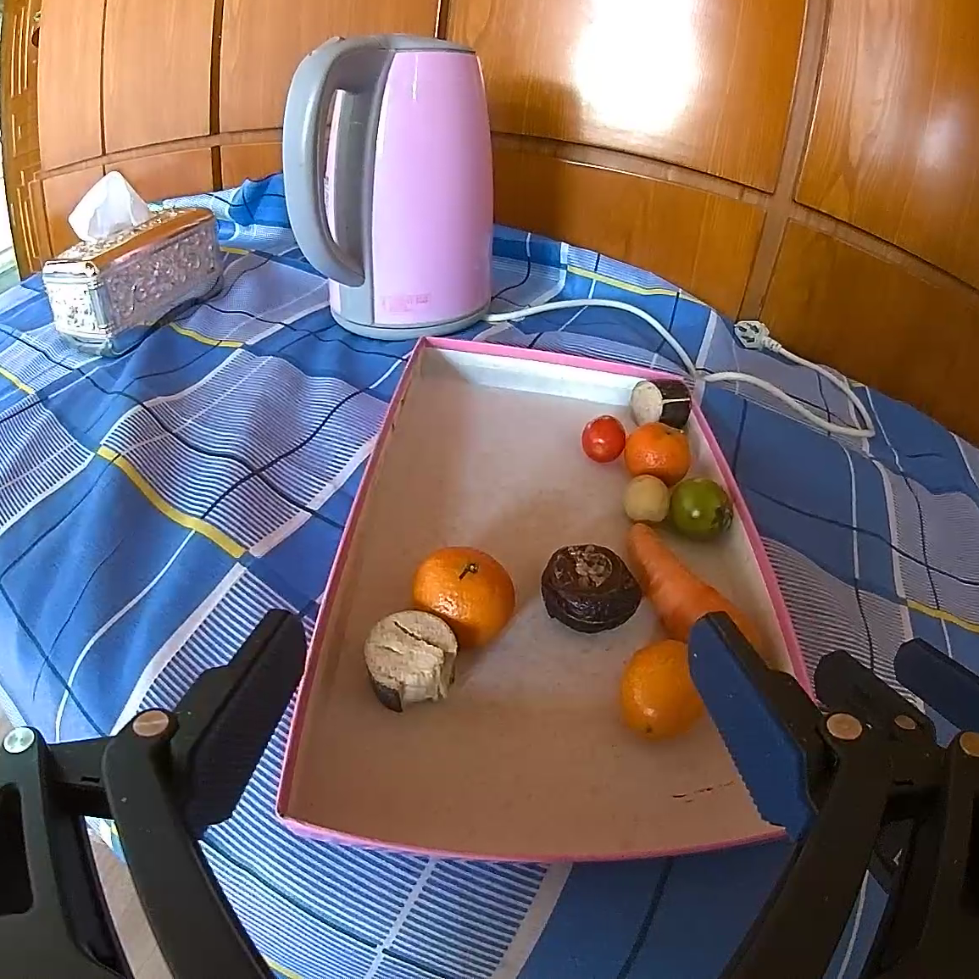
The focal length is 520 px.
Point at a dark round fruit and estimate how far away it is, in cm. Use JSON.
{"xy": [592, 590], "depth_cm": 20.3}
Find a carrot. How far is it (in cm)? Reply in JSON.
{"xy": [681, 597], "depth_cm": 20.4}
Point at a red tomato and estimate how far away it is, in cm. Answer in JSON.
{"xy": [601, 437], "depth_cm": 29.4}
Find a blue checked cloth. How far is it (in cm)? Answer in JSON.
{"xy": [107, 521], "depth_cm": 21.8}
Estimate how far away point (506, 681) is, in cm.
18.9
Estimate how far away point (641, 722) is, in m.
0.162
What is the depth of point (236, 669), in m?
0.081
